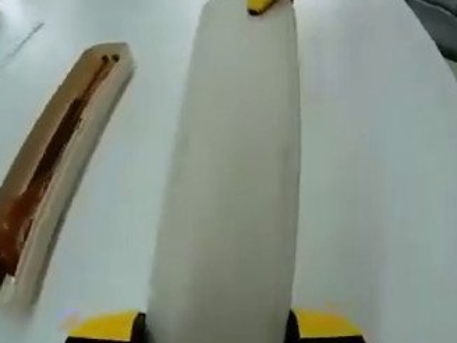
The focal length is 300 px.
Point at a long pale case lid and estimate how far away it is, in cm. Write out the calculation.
Pixel: (225, 174)
Edges: (161, 214), (297, 225)
Size in the image = √((297 − 161)² + (225 − 214)²) = 136 px
Real size ≈ 5.2 cm
Distance from the camera = focal length × real size ÷ size in the image = 300 × 5.2 ÷ 136 = 11.5 cm
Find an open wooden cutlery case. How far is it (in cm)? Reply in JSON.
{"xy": [52, 173], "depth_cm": 18.7}
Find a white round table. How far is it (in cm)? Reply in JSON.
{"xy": [403, 188], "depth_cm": 17.3}
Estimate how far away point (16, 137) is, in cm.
22.7
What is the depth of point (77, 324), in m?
0.142
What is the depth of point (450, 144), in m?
0.190
